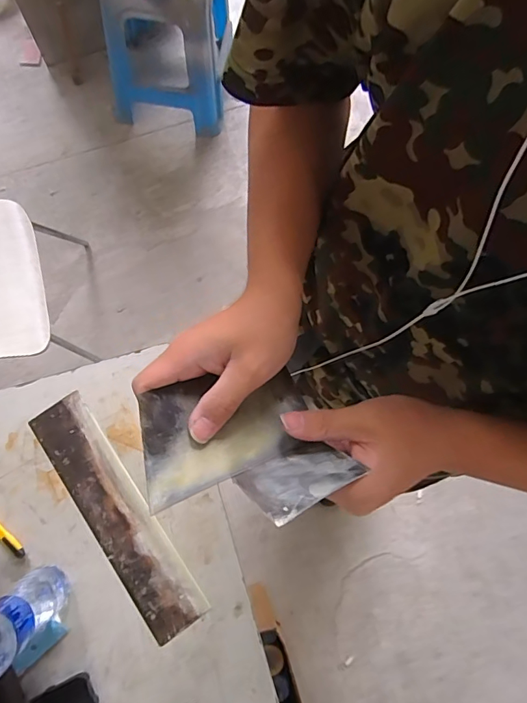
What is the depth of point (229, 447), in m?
0.31
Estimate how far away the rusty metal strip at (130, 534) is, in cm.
63.9
